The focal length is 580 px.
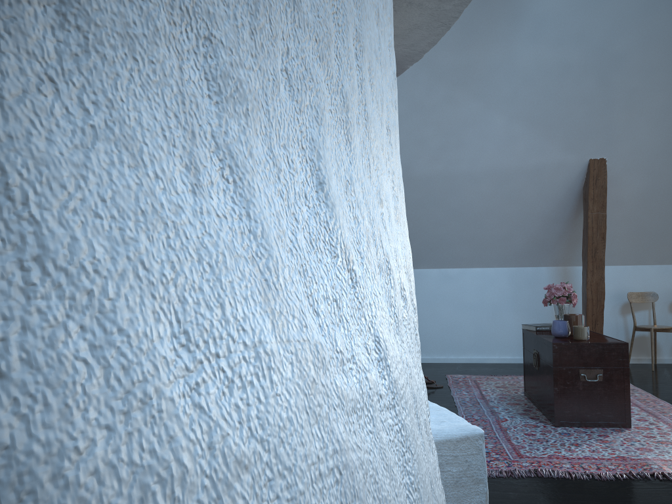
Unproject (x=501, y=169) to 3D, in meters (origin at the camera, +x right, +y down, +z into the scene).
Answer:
(1.46, -0.73, 5.15)

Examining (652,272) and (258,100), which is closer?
(258,100)

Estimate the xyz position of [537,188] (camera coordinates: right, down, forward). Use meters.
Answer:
(1.81, -0.57, 5.24)

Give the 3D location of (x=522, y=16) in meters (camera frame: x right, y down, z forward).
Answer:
(1.38, -1.76, 4.33)

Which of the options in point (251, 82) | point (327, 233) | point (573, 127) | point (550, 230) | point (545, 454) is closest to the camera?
point (251, 82)

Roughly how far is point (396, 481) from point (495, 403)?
399cm

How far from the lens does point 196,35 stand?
8.7 inches

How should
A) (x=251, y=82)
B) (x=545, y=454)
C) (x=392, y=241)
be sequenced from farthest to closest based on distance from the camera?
1. (x=545, y=454)
2. (x=392, y=241)
3. (x=251, y=82)

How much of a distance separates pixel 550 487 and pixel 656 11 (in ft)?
11.7

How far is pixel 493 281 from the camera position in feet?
19.2

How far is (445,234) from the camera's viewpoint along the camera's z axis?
564cm

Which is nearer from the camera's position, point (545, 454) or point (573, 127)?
point (545, 454)

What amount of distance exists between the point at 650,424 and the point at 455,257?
266 cm

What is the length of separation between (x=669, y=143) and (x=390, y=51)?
5101mm

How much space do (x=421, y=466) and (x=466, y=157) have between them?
4.98 meters

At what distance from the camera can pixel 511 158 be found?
5.07 meters

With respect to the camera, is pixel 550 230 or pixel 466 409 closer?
pixel 466 409

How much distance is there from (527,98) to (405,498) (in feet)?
16.0

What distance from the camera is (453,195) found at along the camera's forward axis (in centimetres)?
536

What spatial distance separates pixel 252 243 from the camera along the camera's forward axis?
215 mm

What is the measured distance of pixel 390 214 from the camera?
1.53 feet

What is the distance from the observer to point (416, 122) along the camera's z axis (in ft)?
16.2

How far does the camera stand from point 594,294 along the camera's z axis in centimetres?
514
